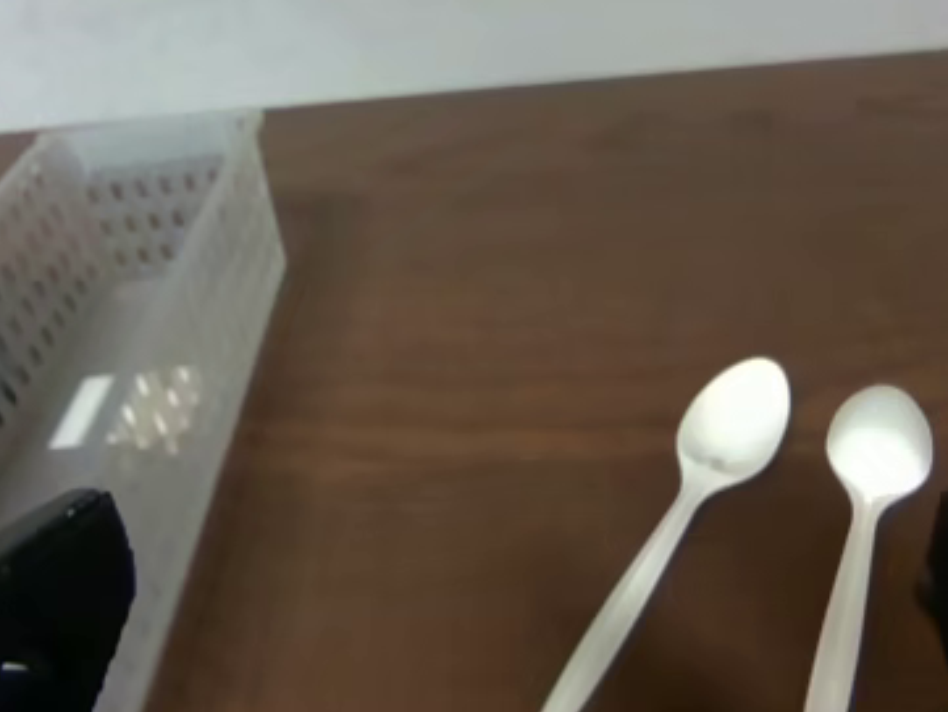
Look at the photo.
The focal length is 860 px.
Looking down the gripper's axis, the fingertips are behind the white spoon located at (733, 424) by 19.8 cm.
Seen from the wrist camera, the white spoon located at (733, 424) is offset from the fingertips by 8.4 cm right.
In the pointing direction, the distance still to close between the jaws and the white basket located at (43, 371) is 27.1 cm.
Measured against the claw, the white basket lies left.
